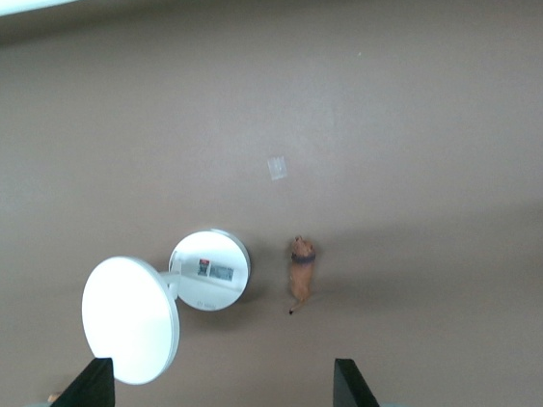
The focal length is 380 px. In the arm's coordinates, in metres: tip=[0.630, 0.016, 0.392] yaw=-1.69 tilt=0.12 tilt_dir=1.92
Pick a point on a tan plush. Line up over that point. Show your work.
Tan plush: at (302, 253)
Spot straight below the gripper: (271, 229)
Offset right in the image ≈ 0.044 m
Offset up in the image ≈ -0.021 m
Image right, in the arm's axes = (cos(yaw), sin(yaw)) = (cos(-1.69), sin(-1.69)) = (-0.119, -0.993)
Image up, in the arm's axes = (-sin(yaw), cos(yaw)) = (0.993, -0.119)
Move = offset right × image right + offset up × image up = 0.044 × (-0.119, -0.993) + (-0.021) × (0.993, -0.119) = (-0.026, -0.041) m
Target = tip + move = (0.630, 0.016) + (-0.026, -0.041) = (0.604, -0.025) m
Length of the move = √((-0.026)² + (-0.041)²) = 0.049 m
Lined up already (within 0.02 m)? 0.049 ≥ 0.02, so no
